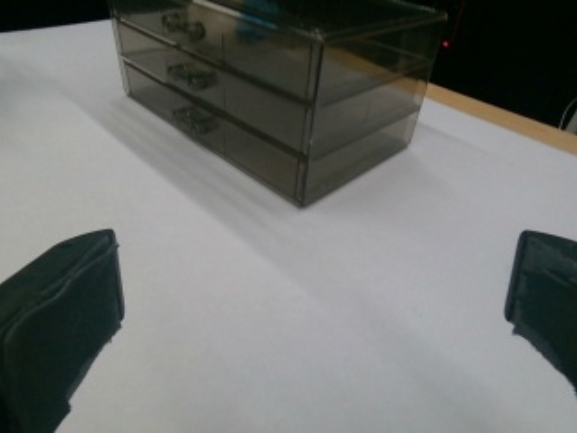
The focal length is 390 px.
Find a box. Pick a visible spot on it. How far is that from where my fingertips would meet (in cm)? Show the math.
Where the fingertips would meet: at (309, 246), depth: about 11.2 cm
Box: at (276, 100), depth: about 23.2 cm
Forward = object depth - fingertip depth = 23.2 - 11.2 = 12.0 cm
Right of the fingertips: about -1.0 cm
Down from the fingertips: about -7.8 cm
Distance = sqrt(forward^2 + right^2 + down^2) = sqrt(12.0^2 + (-1.0)^2 + (-7.8)^2) = 14.3 cm
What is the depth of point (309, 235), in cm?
23.6
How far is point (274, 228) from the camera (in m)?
0.24
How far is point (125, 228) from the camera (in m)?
0.23
